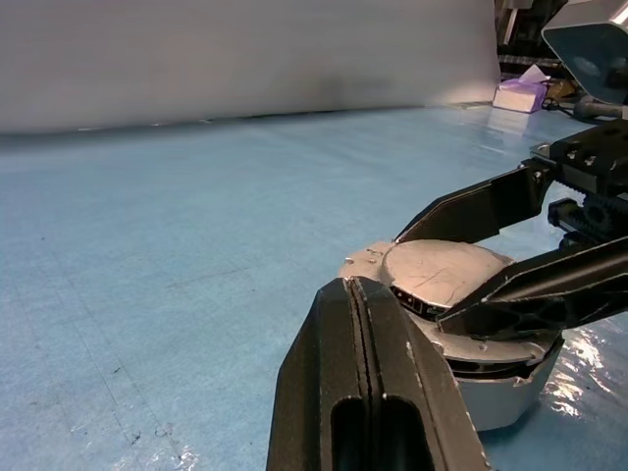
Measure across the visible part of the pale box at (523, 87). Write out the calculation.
Actual span ~ 10.7 cm
Edge pixels: (500, 83), (545, 92)
Span in the image = sqrt((545 - 500)**2 + (92 - 83)**2) = 46 px
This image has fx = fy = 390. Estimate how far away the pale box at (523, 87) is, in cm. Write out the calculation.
Distance from the camera = focal length * actual span / span in the image = 390 * 10.7 / 46 = 90.7 cm
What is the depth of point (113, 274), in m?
0.22
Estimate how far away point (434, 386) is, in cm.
6.3
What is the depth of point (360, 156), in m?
0.48
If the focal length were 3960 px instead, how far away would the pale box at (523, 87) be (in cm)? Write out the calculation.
Distance from the camera = focal length * actual span / span in the image = 3960 * 10.7 / 46 = 921.1 cm
